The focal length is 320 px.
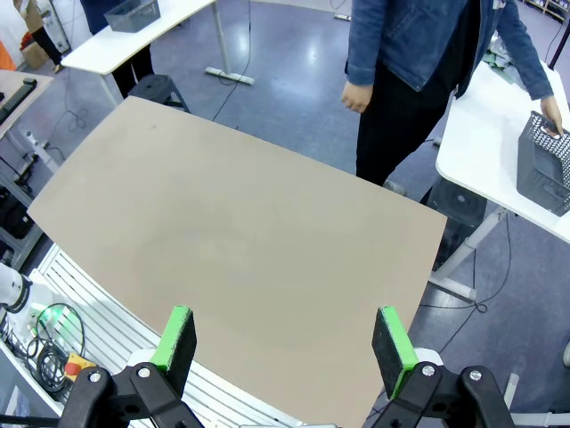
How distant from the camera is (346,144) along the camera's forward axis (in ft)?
6.809

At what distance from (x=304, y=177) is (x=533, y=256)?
167.3cm

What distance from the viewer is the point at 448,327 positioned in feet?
4.744

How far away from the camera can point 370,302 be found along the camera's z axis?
0.686m

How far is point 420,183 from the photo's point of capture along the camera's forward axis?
6.204 ft

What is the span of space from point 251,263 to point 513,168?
863mm

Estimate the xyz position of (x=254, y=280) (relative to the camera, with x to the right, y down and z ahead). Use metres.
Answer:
(-0.073, 0.135, 0.726)

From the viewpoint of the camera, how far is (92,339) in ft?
2.611

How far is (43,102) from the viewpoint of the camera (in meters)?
2.745

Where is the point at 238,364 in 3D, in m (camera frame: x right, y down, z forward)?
(-0.102, 0.302, 0.632)

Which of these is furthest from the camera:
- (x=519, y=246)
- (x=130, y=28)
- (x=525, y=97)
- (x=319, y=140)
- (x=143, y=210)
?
(x=319, y=140)

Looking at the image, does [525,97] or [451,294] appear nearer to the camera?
[525,97]

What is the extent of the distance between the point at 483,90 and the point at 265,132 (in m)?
1.459

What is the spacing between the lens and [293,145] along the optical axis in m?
2.096

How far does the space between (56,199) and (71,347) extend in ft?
1.576

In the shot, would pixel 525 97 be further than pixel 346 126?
No

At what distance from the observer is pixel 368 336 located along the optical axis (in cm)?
64.9

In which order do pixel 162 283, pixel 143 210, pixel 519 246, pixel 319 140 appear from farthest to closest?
pixel 319 140, pixel 519 246, pixel 143 210, pixel 162 283

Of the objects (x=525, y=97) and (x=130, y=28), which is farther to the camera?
(x=130, y=28)

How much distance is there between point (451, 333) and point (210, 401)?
1.262 metres

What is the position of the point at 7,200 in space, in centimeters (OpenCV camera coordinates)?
(-203.5, -15.2, 171.8)

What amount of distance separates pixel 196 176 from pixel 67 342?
66.1 centimetres

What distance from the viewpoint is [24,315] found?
72.4 cm
